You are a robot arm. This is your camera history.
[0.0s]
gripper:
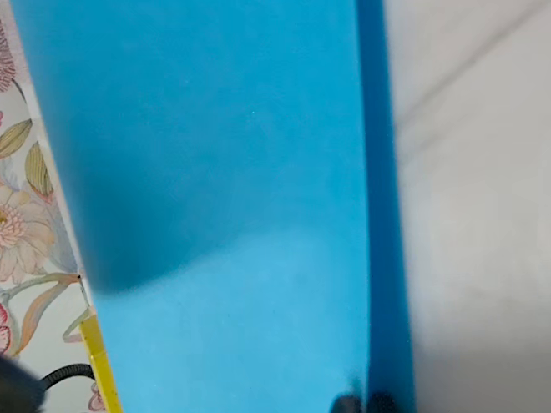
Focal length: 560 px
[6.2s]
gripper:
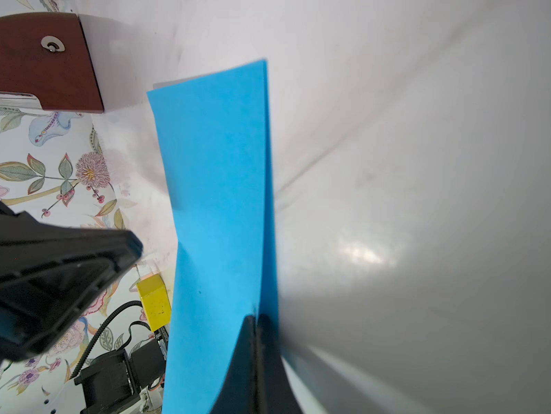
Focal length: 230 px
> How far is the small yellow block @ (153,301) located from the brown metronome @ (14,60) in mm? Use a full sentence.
Measured point to point, the small yellow block @ (153,301) and the brown metronome @ (14,60) are 307 mm apart.
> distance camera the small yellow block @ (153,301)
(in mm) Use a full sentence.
The estimated depth of the small yellow block @ (153,301) from the camera is 289 mm.
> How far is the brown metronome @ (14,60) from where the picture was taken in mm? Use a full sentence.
From the lens, the brown metronome @ (14,60) is about 225 mm away.
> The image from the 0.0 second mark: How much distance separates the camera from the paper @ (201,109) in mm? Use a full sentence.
Relative to the camera, the paper @ (201,109) sits at a depth of 92 mm.
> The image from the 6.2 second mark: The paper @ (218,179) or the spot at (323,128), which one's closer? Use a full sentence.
Of the spot at (323,128) and the paper @ (218,179), the one in front from the camera's view is the spot at (323,128).
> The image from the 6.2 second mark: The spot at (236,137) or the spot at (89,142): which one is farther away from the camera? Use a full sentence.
Between the spot at (236,137) and the spot at (89,142), the object deeper in the scene is the spot at (89,142).
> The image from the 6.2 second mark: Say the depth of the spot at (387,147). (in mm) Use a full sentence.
Relative to the camera, the spot at (387,147) sits at a depth of 41 mm.
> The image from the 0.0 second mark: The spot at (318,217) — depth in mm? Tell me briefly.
The camera depth at the spot at (318,217) is 84 mm.
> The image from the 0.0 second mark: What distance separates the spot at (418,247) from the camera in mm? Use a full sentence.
The spot at (418,247) lies at roughly 74 mm from the camera.
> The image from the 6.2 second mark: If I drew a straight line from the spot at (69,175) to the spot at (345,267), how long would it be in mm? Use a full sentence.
The actual distance between the spot at (69,175) and the spot at (345,267) is close to 728 mm.
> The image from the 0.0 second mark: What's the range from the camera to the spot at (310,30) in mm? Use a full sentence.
From the lens, the spot at (310,30) is about 68 mm away.
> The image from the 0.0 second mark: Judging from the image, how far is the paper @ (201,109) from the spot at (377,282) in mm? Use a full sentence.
Between the paper @ (201,109) and the spot at (377,282), the distance is 38 mm.
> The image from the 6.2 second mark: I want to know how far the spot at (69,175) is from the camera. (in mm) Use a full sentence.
The camera is separated from the spot at (69,175) by 536 mm.
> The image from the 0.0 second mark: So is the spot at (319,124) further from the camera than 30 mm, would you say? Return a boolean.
true
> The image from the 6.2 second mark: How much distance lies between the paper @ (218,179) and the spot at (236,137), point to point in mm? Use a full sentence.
The 3D distance between the paper @ (218,179) and the spot at (236,137) comes to 22 mm.
